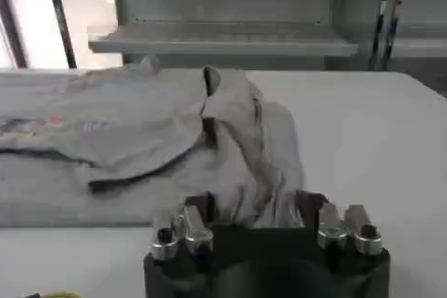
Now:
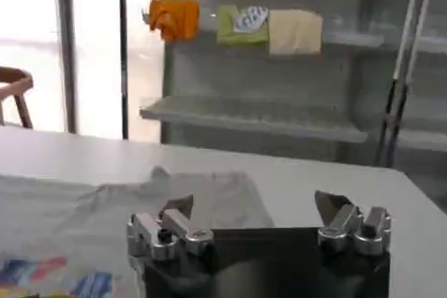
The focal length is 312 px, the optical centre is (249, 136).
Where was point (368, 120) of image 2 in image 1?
[358, 31]
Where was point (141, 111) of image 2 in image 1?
[92, 44]
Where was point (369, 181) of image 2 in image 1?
[371, 87]
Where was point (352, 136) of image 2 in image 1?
[341, 50]
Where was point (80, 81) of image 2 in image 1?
[22, 22]
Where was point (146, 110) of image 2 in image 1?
[98, 41]
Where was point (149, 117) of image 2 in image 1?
[102, 50]
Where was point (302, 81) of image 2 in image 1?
out of view
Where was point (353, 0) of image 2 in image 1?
out of view
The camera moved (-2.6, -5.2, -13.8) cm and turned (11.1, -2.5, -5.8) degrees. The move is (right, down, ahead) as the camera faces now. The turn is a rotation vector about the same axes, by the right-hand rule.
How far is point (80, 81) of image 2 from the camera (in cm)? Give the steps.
Match in image 1: (22, 22)
Lens distortion: small
Without the rotation = (22, 22) rotated by (-11.1, 2.5, 5.8) degrees = (62, 69)
Shift in x = 62 - 80 = -18 px
Pixels from centre = 62 - 249 = -187 px
Depth = (focal length * move right - pixels from centre * move ahead) / shift = (312 * (-2.6) - (-187) * (-13.8)) / (-18) = (-811.2 - 2580.6) / (-18) = -3391.8 / (-18) = 188.4 cm
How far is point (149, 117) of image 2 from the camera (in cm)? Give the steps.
Match in image 1: (102, 50)
Lens distortion: small
Without the rotation = (102, 50) rotated by (-11.1, 2.5, 5.8) degrees = (129, 101)
Shift in x = 129 - 149 = -20 px
Pixels from centre = 129 - 249 = -120 px
Depth = (focal length * move right - pixels from centre * move ahead) / shift = (312 * (-2.6) - (-120) * (-13.8)) / (-20) = (-811.2 - 1656) / (-20) = -2467.2 / (-20) = 123.4 cm
